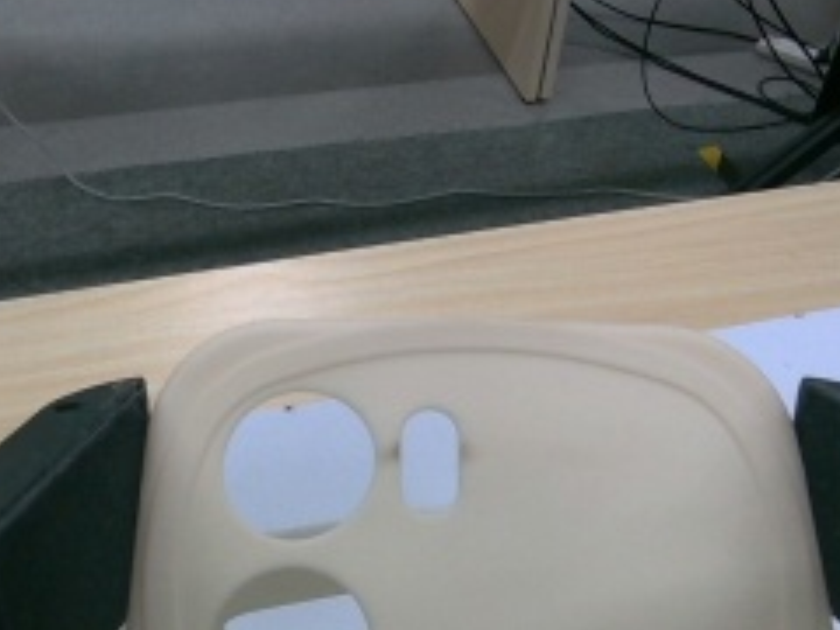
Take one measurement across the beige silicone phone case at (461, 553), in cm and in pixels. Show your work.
Actual span ≈ 7.9 cm
Opposite edges: (138, 553), (813, 553)
Apparent span = 813 − 138 = 675 px
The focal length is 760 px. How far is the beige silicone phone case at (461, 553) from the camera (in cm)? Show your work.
Distance = focal length × actual span / apparent span = 760 × 7.9 / 675 = 8.9 cm
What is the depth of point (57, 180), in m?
1.458
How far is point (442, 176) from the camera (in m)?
1.477
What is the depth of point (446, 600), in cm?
8.7
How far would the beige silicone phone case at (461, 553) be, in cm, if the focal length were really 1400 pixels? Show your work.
Distance = focal length × actual span / apparent span = 1400 × 7.9 / 675 = 16.4 cm
